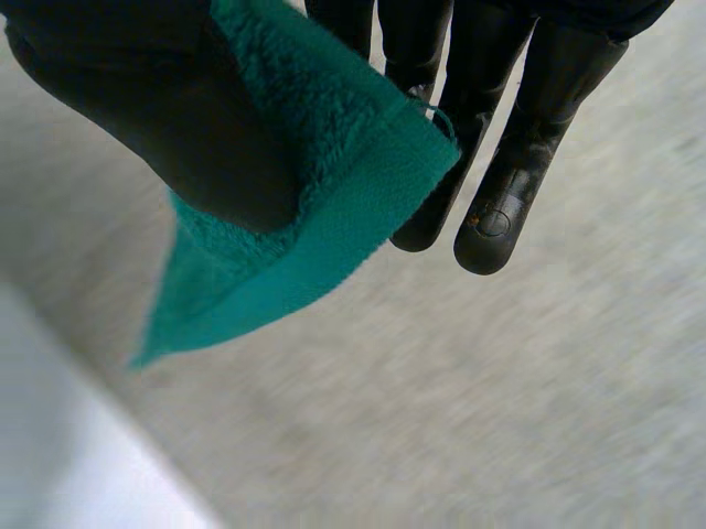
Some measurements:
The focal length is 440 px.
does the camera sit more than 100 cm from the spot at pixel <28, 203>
Nope
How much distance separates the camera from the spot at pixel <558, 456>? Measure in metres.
0.581 m, roughly.
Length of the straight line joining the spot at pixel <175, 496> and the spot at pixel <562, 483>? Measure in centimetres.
About 51.5 cm apart.
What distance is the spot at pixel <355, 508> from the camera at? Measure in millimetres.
Somewhere near 591 mm.
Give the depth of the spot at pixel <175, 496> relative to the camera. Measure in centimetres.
Roughly 56.6 cm from the viewpoint.
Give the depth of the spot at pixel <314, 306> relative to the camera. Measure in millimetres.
Estimated at 602 mm.
